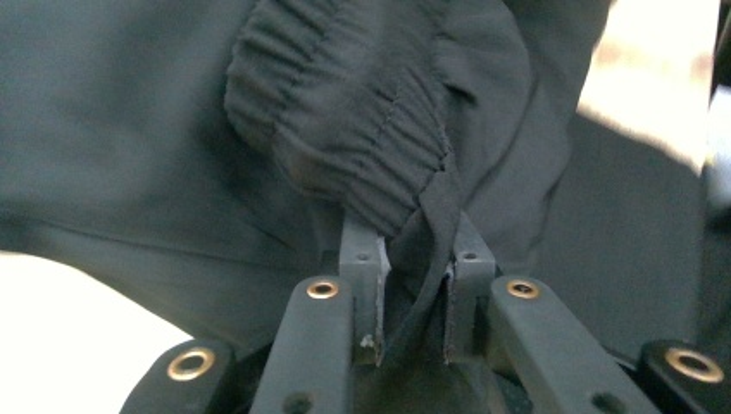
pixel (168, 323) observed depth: 0.122 metres.
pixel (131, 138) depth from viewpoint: 0.143 metres.
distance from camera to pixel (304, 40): 0.093 metres.
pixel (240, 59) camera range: 0.093 metres.
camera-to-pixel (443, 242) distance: 0.082 metres.
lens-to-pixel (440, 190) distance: 0.090 metres.
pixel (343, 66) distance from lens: 0.092 metres.
